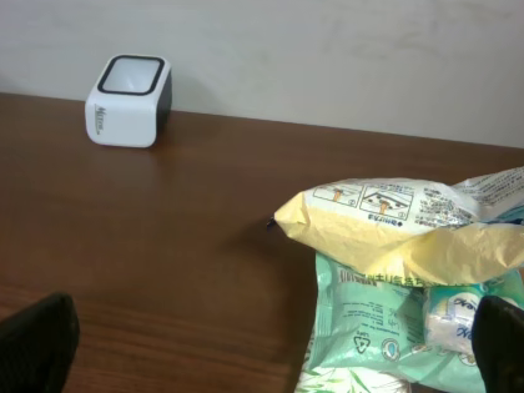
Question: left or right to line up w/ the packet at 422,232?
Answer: Right, I think.

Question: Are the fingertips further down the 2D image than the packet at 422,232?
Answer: Yes.

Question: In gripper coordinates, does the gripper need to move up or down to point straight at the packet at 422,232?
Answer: Move down.

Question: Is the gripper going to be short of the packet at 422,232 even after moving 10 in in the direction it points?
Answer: No.

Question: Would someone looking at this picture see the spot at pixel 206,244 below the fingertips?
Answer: No.

